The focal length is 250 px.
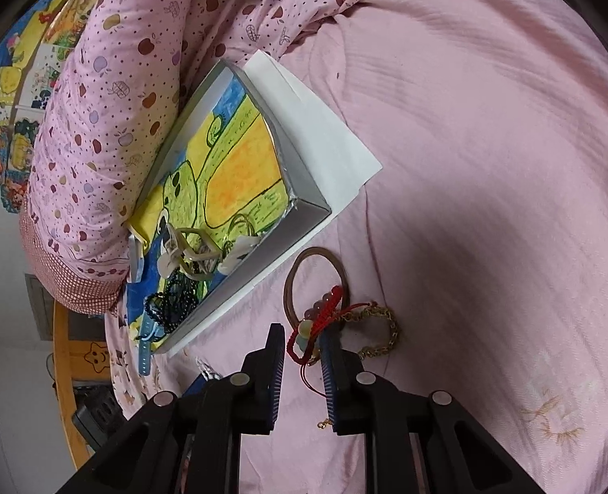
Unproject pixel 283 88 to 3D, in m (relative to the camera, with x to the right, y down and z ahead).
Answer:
(-0.018, -0.148, 0.200)

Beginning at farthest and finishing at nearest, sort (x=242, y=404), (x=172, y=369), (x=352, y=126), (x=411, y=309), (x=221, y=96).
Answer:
(x=172, y=369) → (x=221, y=96) → (x=352, y=126) → (x=411, y=309) → (x=242, y=404)

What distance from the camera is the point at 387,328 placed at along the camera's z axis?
119 mm

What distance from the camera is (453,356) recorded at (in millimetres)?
93

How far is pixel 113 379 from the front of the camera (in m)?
0.443

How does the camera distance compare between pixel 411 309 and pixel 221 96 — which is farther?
pixel 221 96

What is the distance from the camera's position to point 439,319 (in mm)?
101

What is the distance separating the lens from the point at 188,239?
0.907 ft

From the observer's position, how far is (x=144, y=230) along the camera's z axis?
1.243 ft

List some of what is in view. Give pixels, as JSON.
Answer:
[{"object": "red cord bracelet", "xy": [317, 329]}]

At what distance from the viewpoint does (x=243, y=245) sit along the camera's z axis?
0.141 meters

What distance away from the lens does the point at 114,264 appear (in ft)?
1.264

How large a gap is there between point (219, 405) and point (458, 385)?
0.103m

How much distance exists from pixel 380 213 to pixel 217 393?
0.114m

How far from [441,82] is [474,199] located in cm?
7.4

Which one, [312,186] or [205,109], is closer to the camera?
[312,186]

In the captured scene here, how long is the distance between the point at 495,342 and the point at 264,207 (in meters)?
0.176

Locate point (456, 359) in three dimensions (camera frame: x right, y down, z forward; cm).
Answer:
(7.1, 5.0, 9.1)
